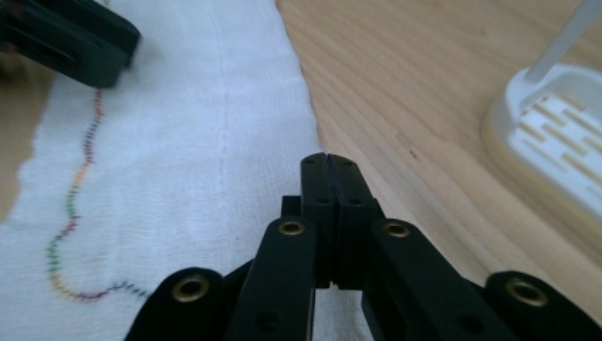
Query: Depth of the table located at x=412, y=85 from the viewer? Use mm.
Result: 187 mm.
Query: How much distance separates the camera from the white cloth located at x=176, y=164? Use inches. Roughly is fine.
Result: 6 in.
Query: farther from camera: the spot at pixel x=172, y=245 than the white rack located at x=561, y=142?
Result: No.
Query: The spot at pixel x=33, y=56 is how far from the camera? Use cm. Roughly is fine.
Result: 14 cm.
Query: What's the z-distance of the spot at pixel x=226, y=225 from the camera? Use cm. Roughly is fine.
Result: 12 cm.
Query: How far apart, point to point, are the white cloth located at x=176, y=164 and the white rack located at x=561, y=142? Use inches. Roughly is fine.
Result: 7 in.
